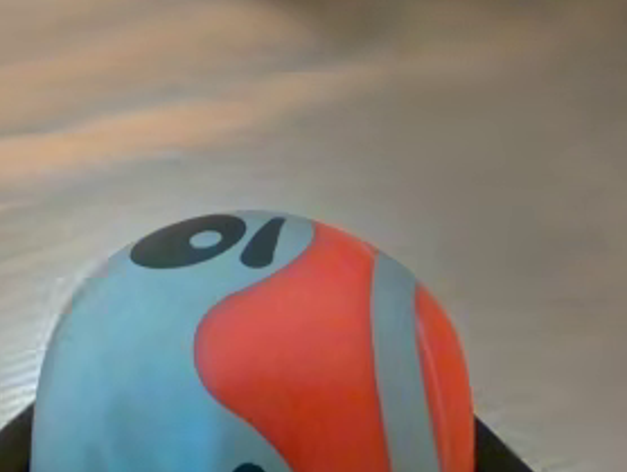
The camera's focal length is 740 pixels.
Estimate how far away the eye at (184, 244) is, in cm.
8.6
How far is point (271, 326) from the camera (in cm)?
7.1
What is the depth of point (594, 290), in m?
0.233
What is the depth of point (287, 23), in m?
0.230
